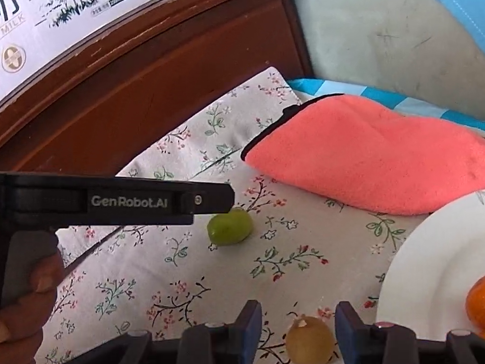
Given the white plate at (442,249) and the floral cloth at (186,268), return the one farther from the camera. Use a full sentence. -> From the camera's viewpoint, the farther of the white plate at (442,249) and the floral cloth at (186,268) is the floral cloth.
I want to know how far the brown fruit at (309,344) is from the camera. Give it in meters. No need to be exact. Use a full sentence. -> From where the picture was taken, the brown fruit at (309,344) is about 0.18 m away.
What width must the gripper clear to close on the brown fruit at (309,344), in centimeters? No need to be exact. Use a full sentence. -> Side to side, the width of the brown fruit at (309,344) is about 3 cm.
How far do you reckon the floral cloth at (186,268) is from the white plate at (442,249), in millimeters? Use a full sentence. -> The real-world distance between the floral cloth at (186,268) and the white plate at (442,249) is approximately 196 mm.
